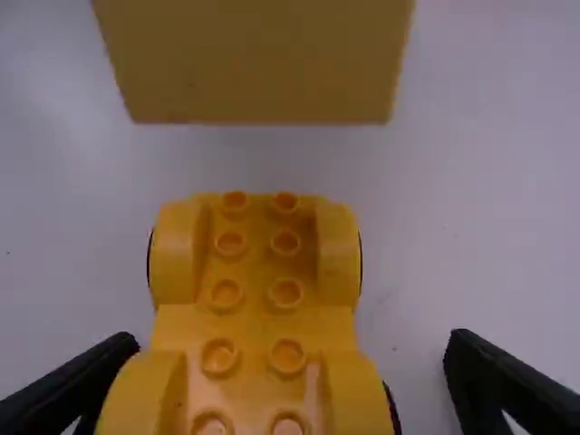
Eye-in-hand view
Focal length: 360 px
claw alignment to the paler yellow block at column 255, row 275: 10 millimeters left / 19 millimeters up
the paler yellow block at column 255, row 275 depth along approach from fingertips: 8 millimeters
